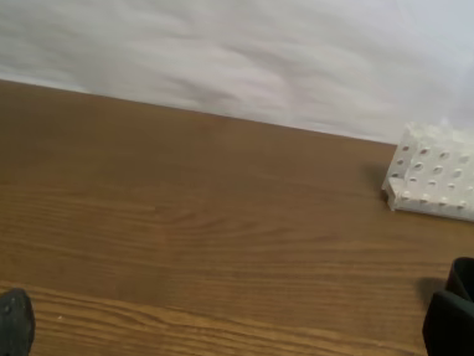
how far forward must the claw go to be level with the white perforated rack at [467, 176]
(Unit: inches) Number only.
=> 13.5
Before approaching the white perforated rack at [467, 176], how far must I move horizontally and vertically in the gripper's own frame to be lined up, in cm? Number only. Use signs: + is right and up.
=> [24.9, -13.6]
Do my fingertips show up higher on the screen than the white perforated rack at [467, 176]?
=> no
